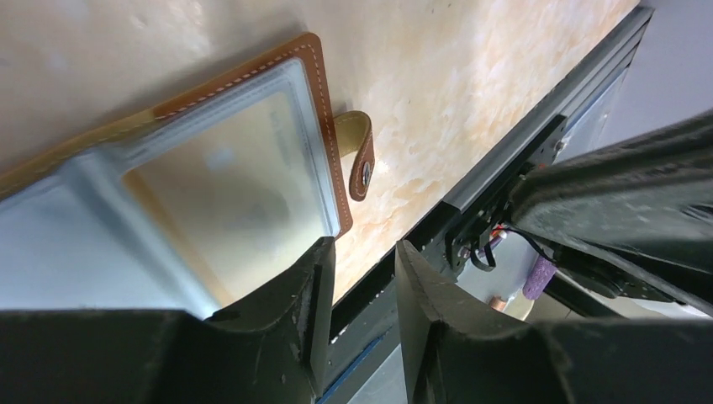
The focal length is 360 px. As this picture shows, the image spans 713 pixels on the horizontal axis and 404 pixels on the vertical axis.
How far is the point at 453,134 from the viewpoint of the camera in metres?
0.242

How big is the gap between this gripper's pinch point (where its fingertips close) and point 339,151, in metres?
0.043

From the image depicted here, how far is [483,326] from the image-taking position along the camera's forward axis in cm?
6.5

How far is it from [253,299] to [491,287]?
0.540 meters

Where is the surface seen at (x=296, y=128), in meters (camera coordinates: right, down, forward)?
(-0.023, -0.026, 0.129)

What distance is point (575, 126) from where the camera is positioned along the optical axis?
0.439 meters

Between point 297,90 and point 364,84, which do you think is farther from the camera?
point 364,84

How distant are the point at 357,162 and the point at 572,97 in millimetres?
354

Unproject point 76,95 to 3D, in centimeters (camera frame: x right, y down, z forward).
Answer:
(-7.1, -2.6, 8.9)

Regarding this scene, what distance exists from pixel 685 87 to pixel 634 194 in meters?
0.557

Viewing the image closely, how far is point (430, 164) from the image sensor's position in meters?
0.239

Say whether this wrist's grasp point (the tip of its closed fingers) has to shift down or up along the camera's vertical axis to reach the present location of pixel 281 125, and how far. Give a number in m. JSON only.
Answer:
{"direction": "up", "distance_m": 0.045}

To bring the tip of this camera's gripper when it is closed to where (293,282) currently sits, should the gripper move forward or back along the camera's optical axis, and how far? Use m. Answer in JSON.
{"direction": "back", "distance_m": 0.054}

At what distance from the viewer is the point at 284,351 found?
62 millimetres

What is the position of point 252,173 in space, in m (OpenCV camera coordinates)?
(-0.038, -0.010, 0.125)

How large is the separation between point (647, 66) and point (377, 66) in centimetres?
52.4

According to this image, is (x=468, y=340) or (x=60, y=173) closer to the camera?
(x=468, y=340)

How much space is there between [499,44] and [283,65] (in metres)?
0.166

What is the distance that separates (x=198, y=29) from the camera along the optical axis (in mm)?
101

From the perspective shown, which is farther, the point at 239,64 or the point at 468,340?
the point at 239,64

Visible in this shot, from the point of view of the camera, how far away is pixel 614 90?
20.15 inches

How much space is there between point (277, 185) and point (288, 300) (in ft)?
0.206

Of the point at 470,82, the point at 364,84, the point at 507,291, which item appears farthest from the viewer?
the point at 507,291

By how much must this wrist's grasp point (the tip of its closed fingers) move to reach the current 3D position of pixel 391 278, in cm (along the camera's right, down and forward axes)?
(2.3, 4.1, 13.9)

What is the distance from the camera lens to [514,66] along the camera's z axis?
0.838 ft

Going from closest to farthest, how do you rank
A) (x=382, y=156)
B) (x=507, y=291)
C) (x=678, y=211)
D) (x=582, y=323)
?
1. (x=582, y=323)
2. (x=678, y=211)
3. (x=382, y=156)
4. (x=507, y=291)

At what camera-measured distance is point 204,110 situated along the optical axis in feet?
0.338
